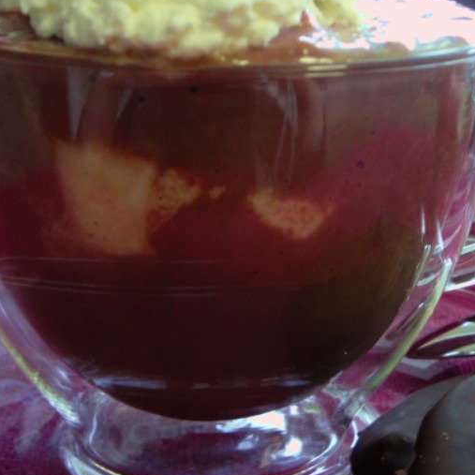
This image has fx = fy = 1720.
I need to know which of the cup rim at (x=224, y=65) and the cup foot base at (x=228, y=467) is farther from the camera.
cup foot base

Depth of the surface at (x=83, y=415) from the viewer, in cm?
30.9

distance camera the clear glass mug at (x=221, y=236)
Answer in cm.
26.6

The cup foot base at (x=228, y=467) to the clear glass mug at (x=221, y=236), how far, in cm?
5.2

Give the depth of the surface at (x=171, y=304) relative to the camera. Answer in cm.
27.3

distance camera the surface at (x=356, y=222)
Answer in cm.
27.4

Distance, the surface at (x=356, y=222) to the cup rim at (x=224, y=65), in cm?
3.7

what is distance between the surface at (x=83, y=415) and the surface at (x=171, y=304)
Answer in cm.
4.6

